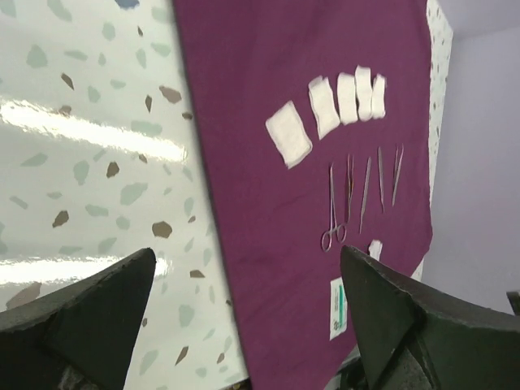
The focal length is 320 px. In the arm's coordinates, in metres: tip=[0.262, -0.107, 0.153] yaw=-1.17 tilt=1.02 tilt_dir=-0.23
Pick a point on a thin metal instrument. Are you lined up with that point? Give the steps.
Thin metal instrument: at (367, 176)
Where the gripper would land if lowered vertically: (127, 217)
Offset right in the image ≈ 0.393 m
Offset up in the image ≈ 0.029 m
Image right, in the arm's axes = (cos(yaw), sin(yaw)) = (cos(-1.17), sin(-1.17)) = (0.390, -0.921)
Image up, in the arm's axes = (-sin(yaw), cos(yaw)) = (0.921, 0.390)
Move = offset right × image right + offset up × image up = 0.393 × (0.390, -0.921) + 0.029 × (0.921, 0.390) = (0.180, -0.351) m
New position = tip + move = (0.262, -0.107) + (0.180, -0.351) = (0.442, -0.458) m
Distance to move = √(0.180² + (-0.351)²) = 0.394 m
Lined up (within 0.02 m)? 0.394 ≥ 0.02, so no
